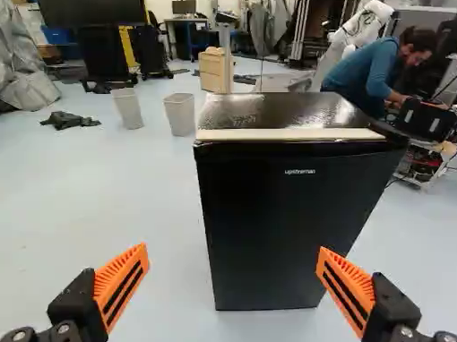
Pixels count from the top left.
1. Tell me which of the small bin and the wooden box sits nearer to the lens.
The small bin
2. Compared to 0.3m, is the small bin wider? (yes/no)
No
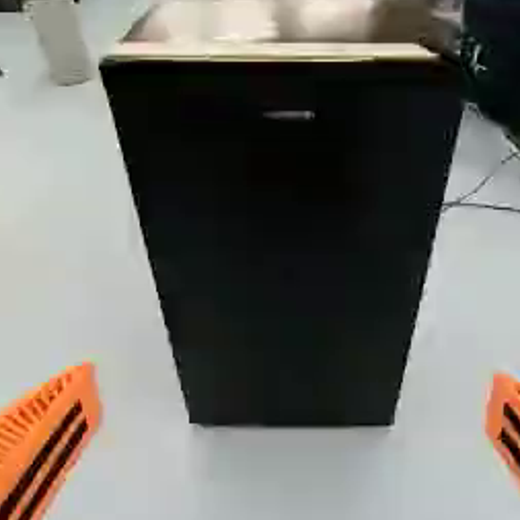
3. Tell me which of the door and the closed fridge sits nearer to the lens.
The closed fridge
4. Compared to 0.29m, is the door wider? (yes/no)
Yes
